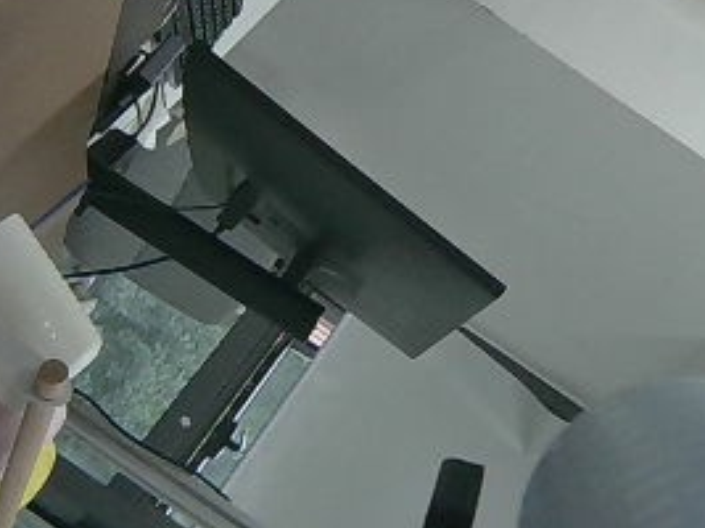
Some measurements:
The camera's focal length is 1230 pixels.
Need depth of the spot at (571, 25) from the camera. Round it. 94 in
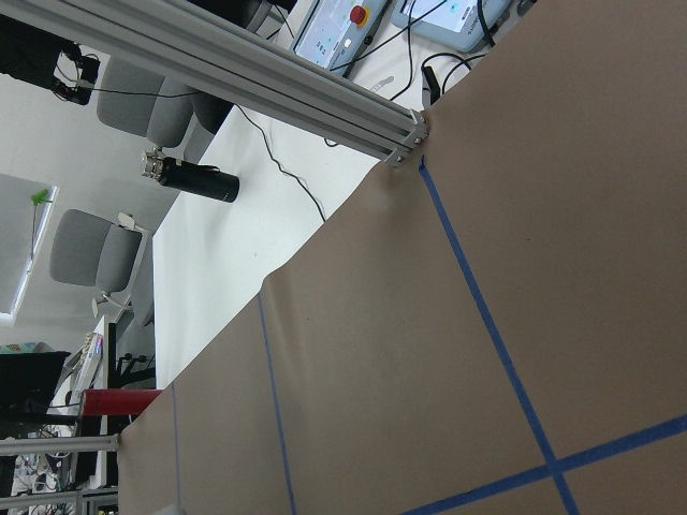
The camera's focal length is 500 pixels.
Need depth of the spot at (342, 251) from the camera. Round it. 27 in
